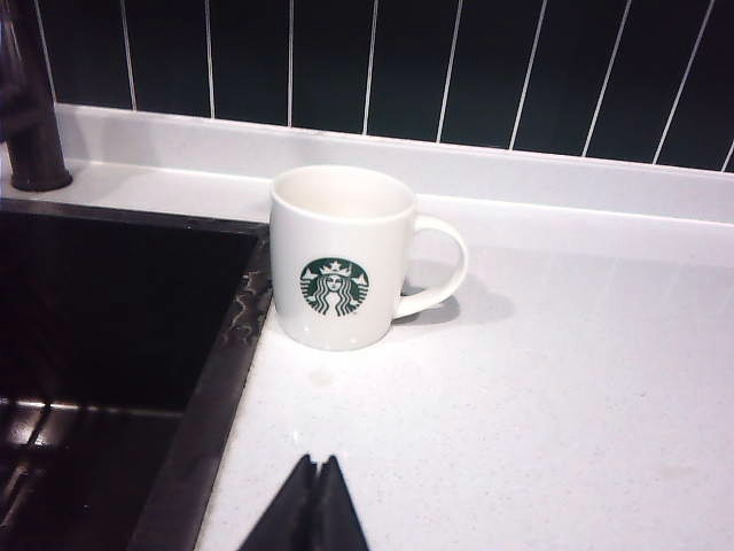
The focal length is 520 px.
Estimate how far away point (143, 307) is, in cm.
45.6
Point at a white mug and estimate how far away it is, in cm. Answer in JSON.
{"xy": [343, 256], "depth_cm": 28.2}
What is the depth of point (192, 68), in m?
0.515
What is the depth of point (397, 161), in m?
0.545
